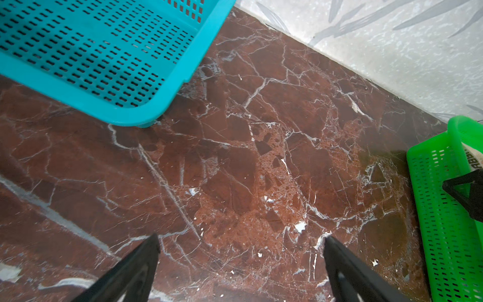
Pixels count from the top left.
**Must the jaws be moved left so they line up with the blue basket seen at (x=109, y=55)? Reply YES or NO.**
YES

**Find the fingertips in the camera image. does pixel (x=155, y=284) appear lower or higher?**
lower

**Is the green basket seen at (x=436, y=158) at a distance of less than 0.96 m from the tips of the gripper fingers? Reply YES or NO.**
YES

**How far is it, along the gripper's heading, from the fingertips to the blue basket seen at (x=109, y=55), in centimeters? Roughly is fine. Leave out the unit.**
21

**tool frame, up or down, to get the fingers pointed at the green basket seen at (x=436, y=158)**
down

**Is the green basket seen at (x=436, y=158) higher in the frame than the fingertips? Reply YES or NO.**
YES

